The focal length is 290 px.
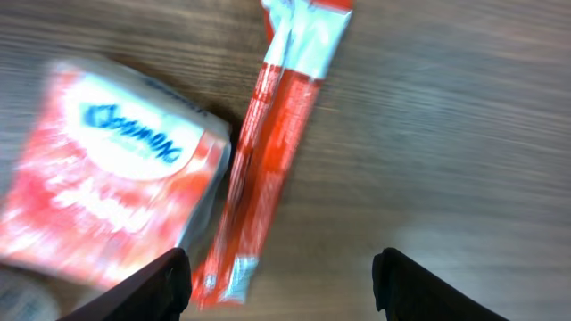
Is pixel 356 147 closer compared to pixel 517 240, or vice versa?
pixel 356 147

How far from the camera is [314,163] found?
0.132 metres

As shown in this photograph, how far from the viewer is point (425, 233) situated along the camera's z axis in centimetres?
16.3

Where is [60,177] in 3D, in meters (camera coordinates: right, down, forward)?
(-0.069, 0.005, 0.088)

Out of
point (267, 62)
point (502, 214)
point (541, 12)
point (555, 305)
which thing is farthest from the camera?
point (555, 305)

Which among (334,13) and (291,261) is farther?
(291,261)

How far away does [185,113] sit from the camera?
0.092m

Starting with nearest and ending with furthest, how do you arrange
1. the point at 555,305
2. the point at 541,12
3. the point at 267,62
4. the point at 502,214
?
the point at 267,62 < the point at 541,12 < the point at 502,214 < the point at 555,305

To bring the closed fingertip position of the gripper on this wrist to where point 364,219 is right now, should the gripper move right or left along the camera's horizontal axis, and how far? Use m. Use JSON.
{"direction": "right", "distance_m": 0.042}

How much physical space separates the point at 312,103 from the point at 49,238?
105 mm

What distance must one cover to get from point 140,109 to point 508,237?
0.212m

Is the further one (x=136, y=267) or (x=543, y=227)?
(x=543, y=227)

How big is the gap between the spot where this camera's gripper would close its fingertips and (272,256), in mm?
56

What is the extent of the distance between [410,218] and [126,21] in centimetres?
15.6

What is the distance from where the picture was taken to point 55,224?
9.3 centimetres

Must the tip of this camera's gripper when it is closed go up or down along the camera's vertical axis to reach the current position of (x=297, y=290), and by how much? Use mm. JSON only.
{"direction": "down", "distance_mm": 39}

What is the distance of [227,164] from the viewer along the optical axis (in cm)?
10.1

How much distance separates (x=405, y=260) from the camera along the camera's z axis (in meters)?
0.081

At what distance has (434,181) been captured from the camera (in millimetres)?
149

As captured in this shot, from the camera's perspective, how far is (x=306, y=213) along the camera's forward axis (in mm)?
142

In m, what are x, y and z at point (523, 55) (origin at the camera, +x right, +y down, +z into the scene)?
(0.107, -0.048, 0.130)

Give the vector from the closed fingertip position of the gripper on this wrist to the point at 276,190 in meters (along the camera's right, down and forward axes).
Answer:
(-0.003, -0.022, 0.024)

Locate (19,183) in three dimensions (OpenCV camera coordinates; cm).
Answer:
(-8.2, 0.7, 8.8)

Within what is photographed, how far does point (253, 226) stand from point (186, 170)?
0.043 meters

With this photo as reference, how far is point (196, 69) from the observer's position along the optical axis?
107mm

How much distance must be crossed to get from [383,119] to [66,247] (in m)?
0.131
